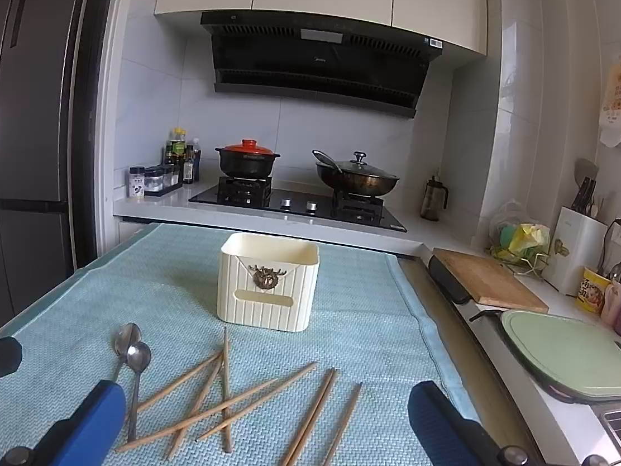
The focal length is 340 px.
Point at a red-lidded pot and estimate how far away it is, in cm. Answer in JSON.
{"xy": [247, 160], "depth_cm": 122.2}
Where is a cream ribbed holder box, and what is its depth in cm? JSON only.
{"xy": [266, 275], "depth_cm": 55.0}
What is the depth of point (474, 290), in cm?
63.6
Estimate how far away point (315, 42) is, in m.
1.115
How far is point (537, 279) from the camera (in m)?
0.835
